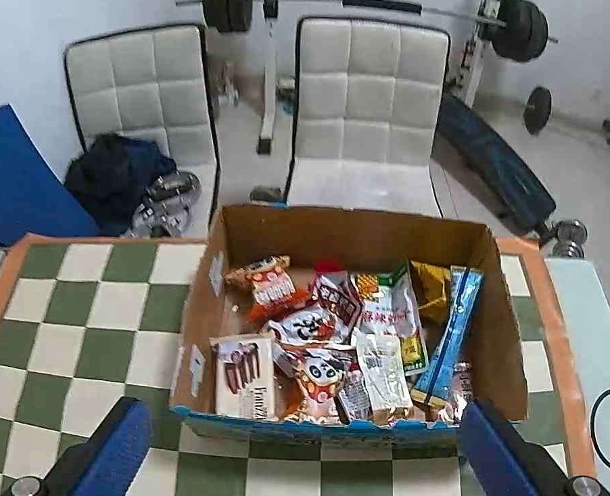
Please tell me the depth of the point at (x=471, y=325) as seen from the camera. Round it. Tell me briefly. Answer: The range from the camera to the point at (x=471, y=325) is 48 cm.
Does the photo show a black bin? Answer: No.
